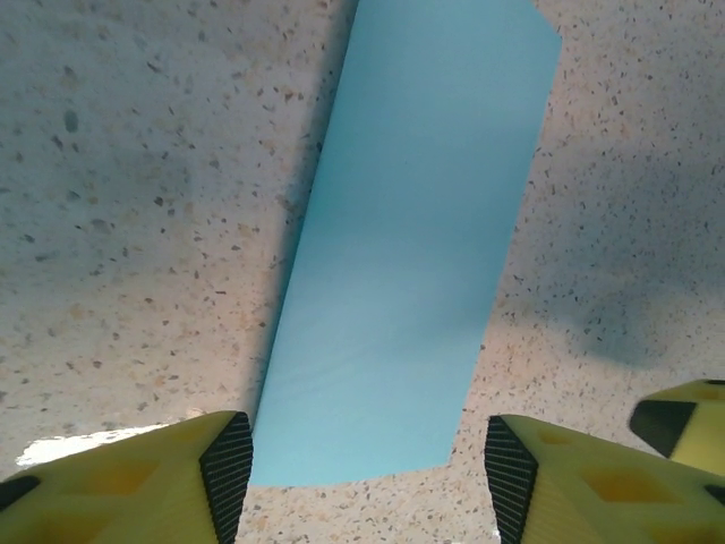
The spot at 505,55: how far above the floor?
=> 0 millimeters
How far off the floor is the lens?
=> 145 millimeters
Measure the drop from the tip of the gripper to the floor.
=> 69 millimeters
